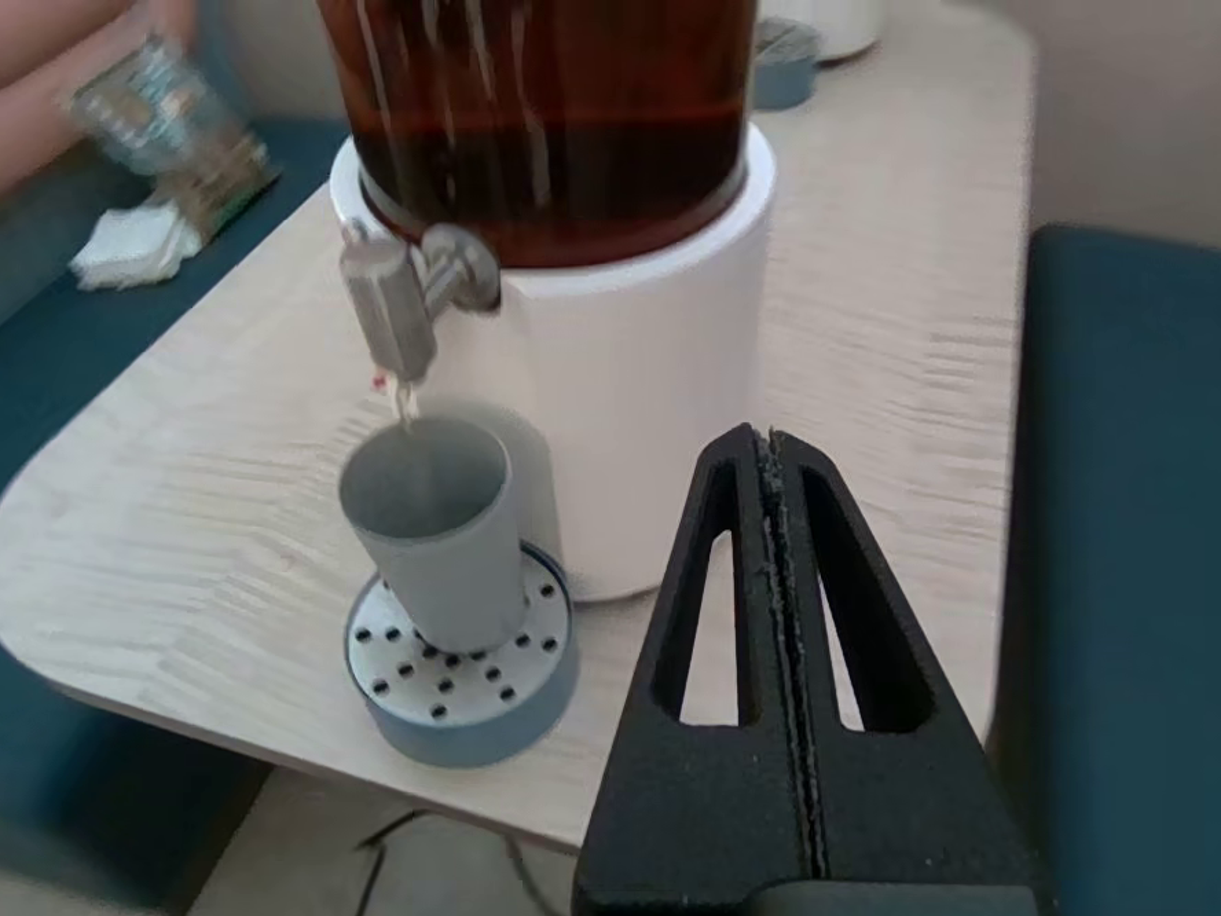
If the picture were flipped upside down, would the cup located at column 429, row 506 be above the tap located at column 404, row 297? yes
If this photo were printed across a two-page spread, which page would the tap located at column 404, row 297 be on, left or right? left
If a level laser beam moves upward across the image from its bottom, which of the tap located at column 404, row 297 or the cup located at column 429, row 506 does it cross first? the cup
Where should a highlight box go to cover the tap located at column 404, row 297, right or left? left
